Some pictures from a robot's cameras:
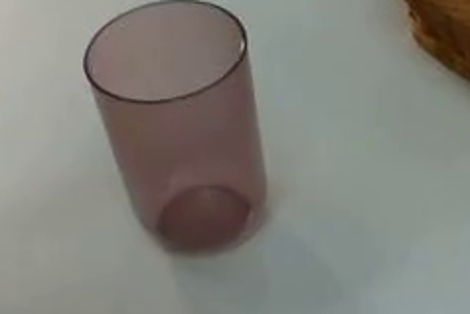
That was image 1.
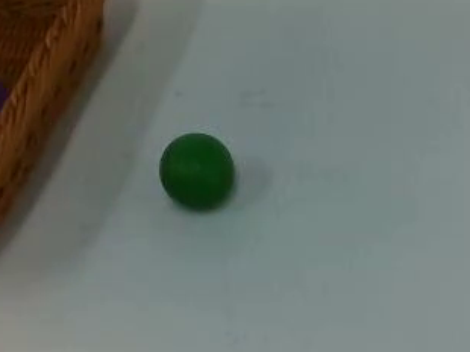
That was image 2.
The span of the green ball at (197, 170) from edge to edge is 43 millimetres.
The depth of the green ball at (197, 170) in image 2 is 524 millimetres.
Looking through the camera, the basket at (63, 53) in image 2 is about 576 millimetres away.
